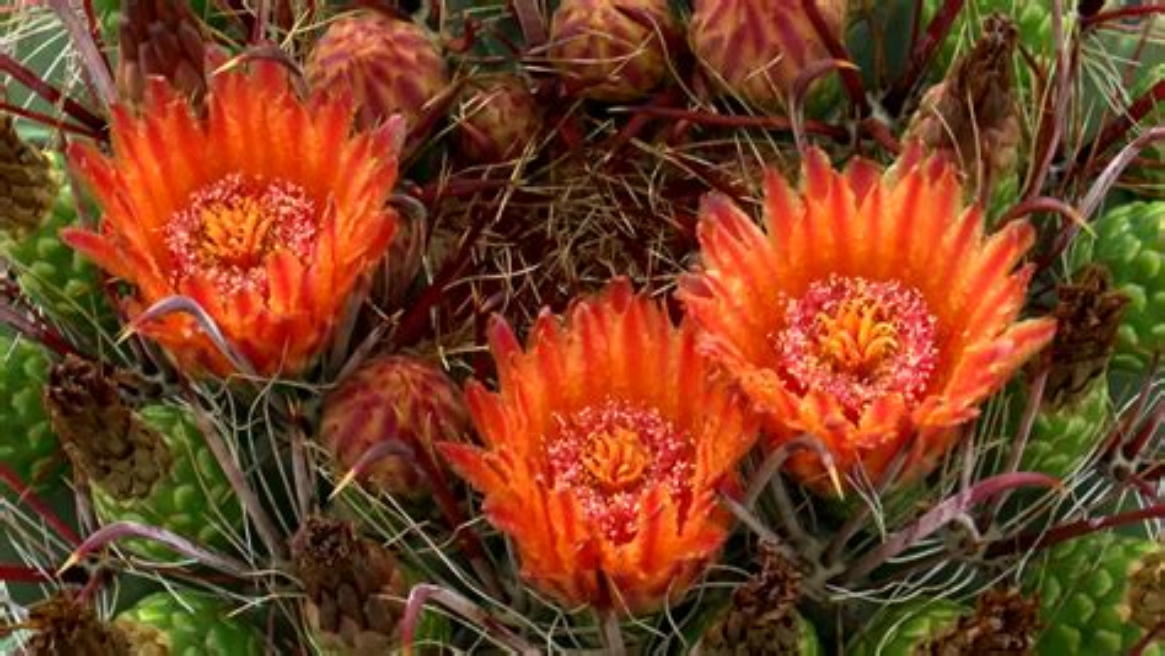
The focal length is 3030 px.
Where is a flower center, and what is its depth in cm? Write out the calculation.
Location: (859, 340)
Edge pixels: (777, 335), (935, 347)
Span in the image = √((935 − 777)² + (347 − 335)²) = 158 px
Physical span ≈ 2.5 cm
Distance from the camera = focal length × physical span / span in the image = 3030 × 2.5 / 158 = 47.9 cm
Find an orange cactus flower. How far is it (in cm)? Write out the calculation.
Location: (866, 310)
Edge pixels: (689, 276), (1038, 350)
Span in the image = √((1038 − 689)² + (350 − 276)²) = 357 px
Physical span ≈ 5.7 cm
Distance from the camera = focal length × physical span / span in the image = 3030 × 5.7 / 357 = 48.4 cm
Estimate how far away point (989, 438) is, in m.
0.497
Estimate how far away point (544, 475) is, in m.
0.478
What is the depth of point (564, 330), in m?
0.487
